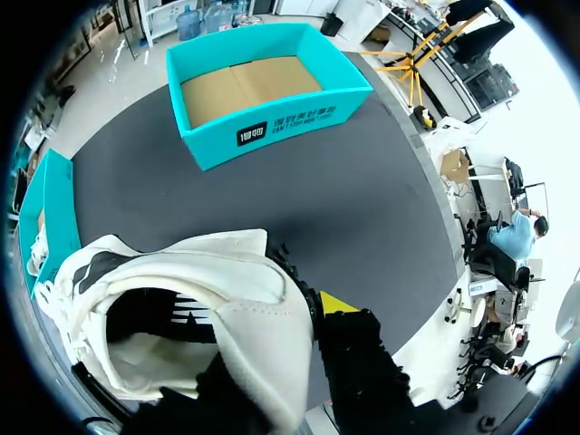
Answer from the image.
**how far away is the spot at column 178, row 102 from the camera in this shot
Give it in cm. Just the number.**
22.1

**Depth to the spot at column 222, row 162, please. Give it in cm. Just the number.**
34.4

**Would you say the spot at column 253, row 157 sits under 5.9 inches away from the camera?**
Nope.

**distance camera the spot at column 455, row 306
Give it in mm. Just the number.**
1523

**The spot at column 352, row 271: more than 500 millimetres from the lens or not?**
Nope.

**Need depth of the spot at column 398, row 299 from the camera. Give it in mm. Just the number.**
438

